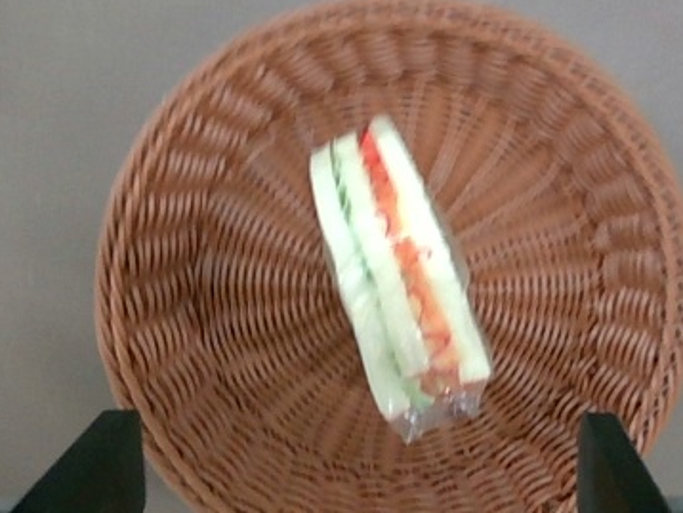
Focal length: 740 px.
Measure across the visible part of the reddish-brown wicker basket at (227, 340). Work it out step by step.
Physical span ≈ 29.1 cm
Edges: (193, 507), (594, 67)
Span in the image = √((594 - 193)² + (507 - 67)²) = 595 px
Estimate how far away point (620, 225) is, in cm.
38.4
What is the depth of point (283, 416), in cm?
40.4
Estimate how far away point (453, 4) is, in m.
0.348
